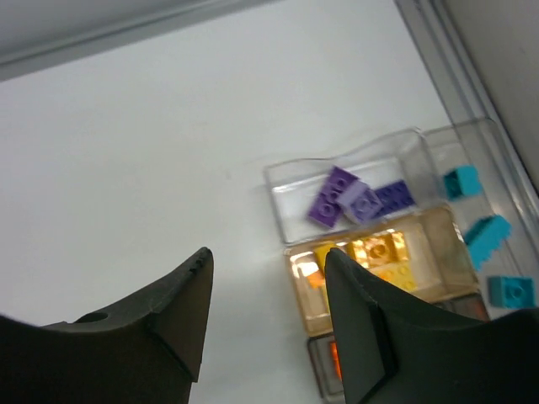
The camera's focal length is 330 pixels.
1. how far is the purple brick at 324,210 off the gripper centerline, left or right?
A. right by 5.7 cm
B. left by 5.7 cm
A
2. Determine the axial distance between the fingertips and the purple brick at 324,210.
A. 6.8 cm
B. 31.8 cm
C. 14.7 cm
C
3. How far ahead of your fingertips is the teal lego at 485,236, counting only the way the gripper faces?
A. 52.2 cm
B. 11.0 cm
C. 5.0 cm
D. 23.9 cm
B
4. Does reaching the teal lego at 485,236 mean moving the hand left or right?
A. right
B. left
A
